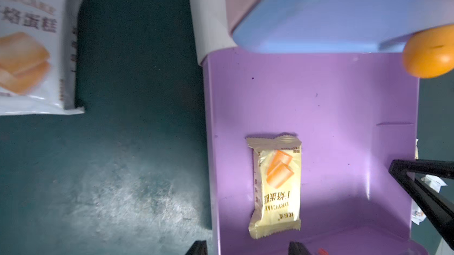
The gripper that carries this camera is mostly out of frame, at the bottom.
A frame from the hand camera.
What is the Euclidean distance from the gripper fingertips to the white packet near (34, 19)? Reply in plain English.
The white packet near (34, 19) is located 6.8 inches from the end effector's fingertips.
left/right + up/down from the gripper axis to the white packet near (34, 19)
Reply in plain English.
The alignment correction needed for the white packet near (34, 19) in the gripper frame is 4.8 inches to the left and 4.1 inches up.
